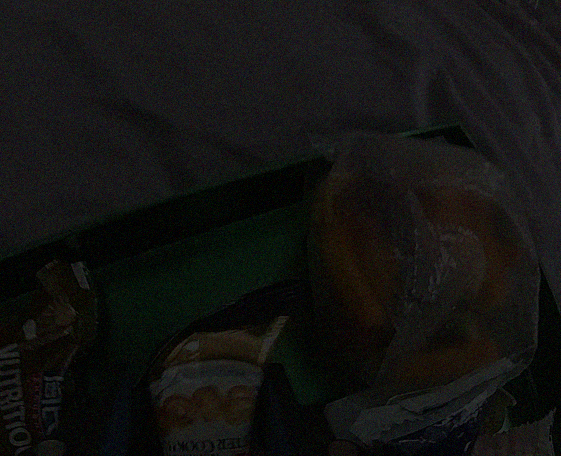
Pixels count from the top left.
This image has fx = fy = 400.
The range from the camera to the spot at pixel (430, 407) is 0.082 m.
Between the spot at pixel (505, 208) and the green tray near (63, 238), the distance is 0.145 m.
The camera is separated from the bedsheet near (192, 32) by 0.193 m.
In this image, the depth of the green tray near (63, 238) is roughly 0.118 m.
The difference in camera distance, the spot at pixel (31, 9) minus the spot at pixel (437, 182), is 0.083 m.
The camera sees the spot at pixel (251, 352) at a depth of 0.105 m.
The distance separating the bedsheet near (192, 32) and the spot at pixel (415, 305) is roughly 0.176 m.
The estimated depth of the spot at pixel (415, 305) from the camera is 0.099 m.
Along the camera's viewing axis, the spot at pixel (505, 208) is 0.112 m out.
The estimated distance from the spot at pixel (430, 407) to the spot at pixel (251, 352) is 0.051 m.
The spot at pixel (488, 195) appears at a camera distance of 0.112 m.
